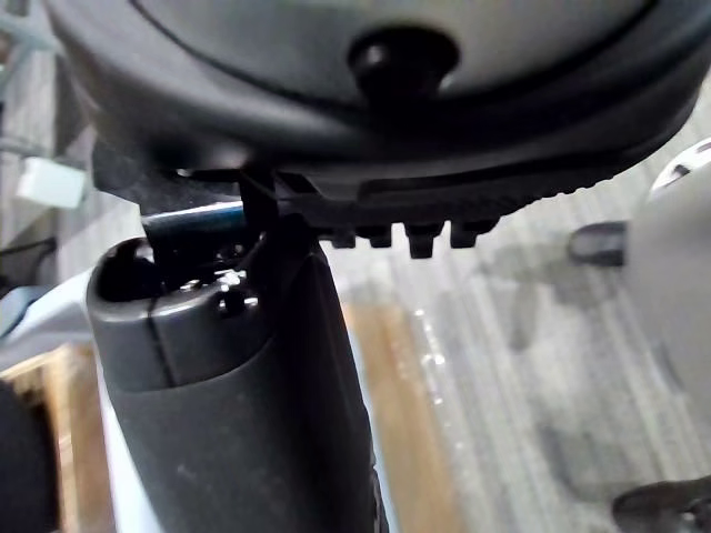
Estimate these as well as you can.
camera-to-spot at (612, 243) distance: 0.510 m
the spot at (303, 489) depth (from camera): 0.063 m
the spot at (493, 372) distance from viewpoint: 0.619 m
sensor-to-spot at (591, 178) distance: 0.070 m
